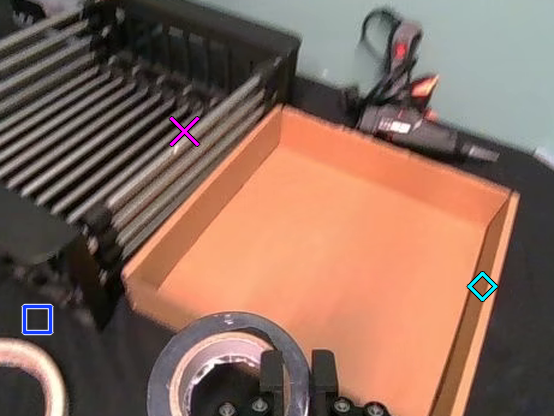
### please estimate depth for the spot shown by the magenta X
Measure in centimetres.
42.3

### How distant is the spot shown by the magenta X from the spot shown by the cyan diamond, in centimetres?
27.3

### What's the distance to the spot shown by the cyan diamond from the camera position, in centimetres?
29.8

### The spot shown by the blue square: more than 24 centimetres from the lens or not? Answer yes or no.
yes

